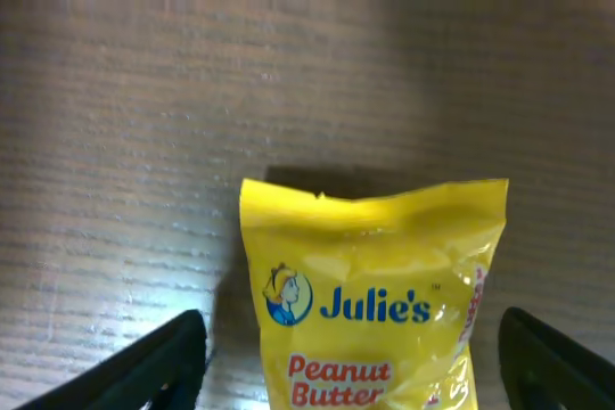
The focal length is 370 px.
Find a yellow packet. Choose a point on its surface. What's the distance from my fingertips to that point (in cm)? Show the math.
Where the fingertips would meet: pixel (346, 339), depth ~ 9.5 cm
Yellow packet: pixel (369, 267), depth ~ 8.3 cm
Ahead = object depth - fingertip depth = 8.3 - 9.5 = -1.2 cm
Right of the fingertips ~ 0.5 cm
Down from the fingertips ~ -2.1 cm
Total distance = sqrt(ahead**2 + right**2 + down**2) = sqrt((-1.2)**2 + 0.5**2 + (-2.1)**2) = 2.5 cm
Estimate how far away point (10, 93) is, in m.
0.10
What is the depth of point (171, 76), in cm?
10.7
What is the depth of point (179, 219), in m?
0.10
